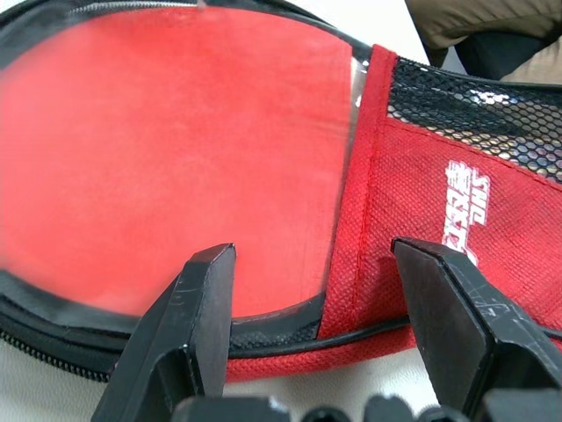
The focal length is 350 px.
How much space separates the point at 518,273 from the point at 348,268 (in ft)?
0.190

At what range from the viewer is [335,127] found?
0.142 m

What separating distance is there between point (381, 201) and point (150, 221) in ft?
0.255

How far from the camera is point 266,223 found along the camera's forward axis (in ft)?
0.384

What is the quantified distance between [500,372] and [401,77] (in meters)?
0.134

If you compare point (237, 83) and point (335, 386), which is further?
point (237, 83)

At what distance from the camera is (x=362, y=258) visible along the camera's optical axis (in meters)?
0.108

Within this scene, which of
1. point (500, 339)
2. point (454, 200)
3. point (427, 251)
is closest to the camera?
point (500, 339)

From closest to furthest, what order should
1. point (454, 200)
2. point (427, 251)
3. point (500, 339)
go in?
point (500, 339) < point (427, 251) < point (454, 200)

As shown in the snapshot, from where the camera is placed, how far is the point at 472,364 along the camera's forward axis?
0.213 ft

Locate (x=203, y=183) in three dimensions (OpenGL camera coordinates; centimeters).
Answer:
(-2.7, 1.0, -12.3)

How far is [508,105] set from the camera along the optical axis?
0.155 meters

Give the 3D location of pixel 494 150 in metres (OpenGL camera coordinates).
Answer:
(0.086, 0.025, -0.137)

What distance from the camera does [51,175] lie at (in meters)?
0.120

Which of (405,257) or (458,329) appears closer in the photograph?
(458,329)

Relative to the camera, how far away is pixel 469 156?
0.134 m

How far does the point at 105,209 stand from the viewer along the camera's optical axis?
0.114m

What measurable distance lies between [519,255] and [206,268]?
0.104 m

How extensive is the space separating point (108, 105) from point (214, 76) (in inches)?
1.81

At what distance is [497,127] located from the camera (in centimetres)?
14.6

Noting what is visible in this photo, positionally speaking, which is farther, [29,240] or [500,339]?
[29,240]

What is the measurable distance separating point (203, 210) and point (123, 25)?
0.110 m

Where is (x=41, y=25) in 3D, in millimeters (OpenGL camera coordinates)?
(-108, 84, -154)
